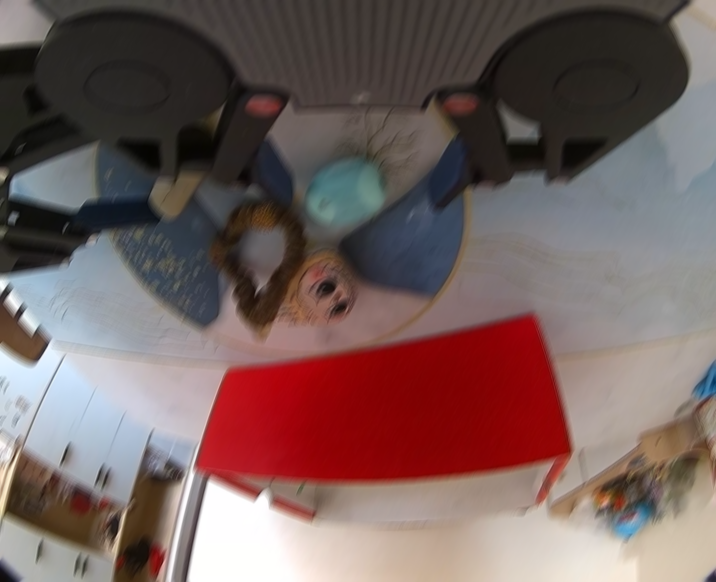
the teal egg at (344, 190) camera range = 15 cm
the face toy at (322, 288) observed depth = 18 cm
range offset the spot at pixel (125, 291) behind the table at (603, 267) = 5 cm
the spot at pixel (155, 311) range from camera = 25 cm
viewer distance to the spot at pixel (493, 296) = 21 cm
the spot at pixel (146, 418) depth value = 47 cm
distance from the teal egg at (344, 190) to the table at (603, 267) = 18 cm
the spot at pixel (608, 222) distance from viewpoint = 16 cm
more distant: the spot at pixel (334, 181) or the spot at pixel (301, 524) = The spot at pixel (301, 524)
